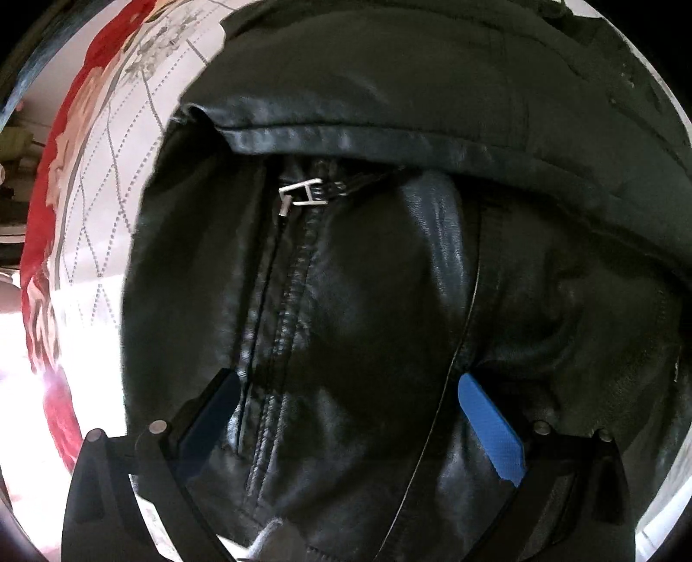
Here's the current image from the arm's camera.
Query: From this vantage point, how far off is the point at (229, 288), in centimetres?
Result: 11.9 cm.
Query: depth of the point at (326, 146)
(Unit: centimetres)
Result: 9.3 cm.
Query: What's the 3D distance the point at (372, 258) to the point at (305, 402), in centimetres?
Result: 7.0 cm.
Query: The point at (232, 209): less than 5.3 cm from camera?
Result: Nope.
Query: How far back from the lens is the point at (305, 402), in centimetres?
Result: 11.1 cm.
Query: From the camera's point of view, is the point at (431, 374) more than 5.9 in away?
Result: Nope.
